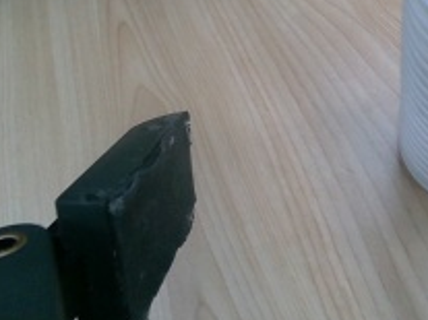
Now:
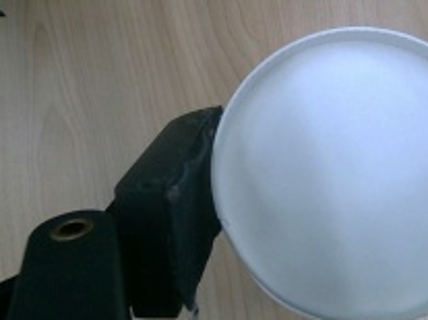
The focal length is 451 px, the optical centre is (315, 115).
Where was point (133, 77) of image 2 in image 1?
[221, 44]
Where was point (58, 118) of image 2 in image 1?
[148, 94]
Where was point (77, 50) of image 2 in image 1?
[161, 34]
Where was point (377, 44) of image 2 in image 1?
moved
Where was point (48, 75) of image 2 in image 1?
[134, 59]
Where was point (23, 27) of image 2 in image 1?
[106, 27]
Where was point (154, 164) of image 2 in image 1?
on the gripper
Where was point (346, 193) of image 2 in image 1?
out of view
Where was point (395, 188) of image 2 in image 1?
out of view
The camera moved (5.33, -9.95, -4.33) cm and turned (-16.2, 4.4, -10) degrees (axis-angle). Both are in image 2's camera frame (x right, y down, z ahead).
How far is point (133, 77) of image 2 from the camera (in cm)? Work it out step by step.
Same point in image 1: (221, 44)
Lens distortion: small
Corrected for the turn = (221, 44) rotated by (16.2, -4.4, 10) degrees = (201, -120)
Disparity in y = -120 - 77 = -197 px
Pixels from centre = -120 - 115 = -235 px
Depth = (focal length × move down - pixels from centre × move ahead) / disparity = (451 × (-9.95) - (-235) × (-4.33)) / (-197) = (-4487.45 - 1017.55) / (-197) = -5505 / (-197) = 27.9 cm
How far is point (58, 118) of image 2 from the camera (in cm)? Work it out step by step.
Same point in image 1: (148, 94)
Lens distortion: small
Corrected for the turn = (148, 94) rotated by (16.2, -4.4, 10) degrees = (113, -77)
Disparity in y = -77 - 118 = -195 px
Pixels from centre = -77 - 115 = -192 px
Depth = (focal length × move down - pixels from centre × move ahead) / disparity = (451 × (-9.95) - (-192) × (-4.33)) / (-195) = (-4487.45 - 831.36) / (-195) = -5318.81 / (-195) = 27.3 cm
